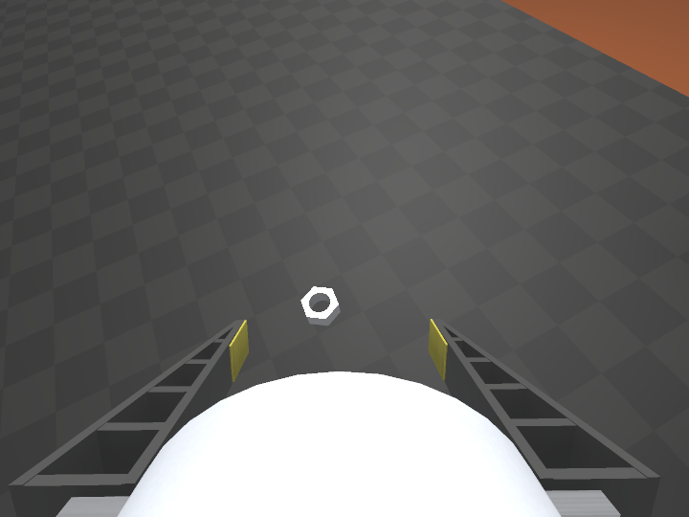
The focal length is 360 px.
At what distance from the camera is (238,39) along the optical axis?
1.359ft

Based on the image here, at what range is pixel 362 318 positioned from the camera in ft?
0.69

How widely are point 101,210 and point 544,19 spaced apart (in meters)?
2.34

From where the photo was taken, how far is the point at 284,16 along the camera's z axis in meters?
0.43

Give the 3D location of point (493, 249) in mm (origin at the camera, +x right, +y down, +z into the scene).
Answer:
(93, -6, 227)

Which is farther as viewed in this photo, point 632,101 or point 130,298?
point 632,101

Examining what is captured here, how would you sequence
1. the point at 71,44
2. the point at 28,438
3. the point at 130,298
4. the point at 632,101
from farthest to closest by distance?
the point at 71,44
the point at 632,101
the point at 130,298
the point at 28,438

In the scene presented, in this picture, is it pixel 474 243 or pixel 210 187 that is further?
pixel 210 187

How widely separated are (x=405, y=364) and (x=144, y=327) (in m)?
0.16

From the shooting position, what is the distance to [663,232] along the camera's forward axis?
0.726 ft

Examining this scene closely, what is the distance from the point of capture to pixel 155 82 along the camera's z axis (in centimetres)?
38.1

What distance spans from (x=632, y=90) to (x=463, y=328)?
0.853ft

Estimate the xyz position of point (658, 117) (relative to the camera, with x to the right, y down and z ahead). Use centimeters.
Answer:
(23.8, -10.7, 27.5)

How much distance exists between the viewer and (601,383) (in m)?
0.18

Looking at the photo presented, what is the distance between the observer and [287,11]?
0.44 metres

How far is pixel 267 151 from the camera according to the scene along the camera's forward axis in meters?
0.30

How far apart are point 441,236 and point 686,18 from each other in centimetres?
246.3
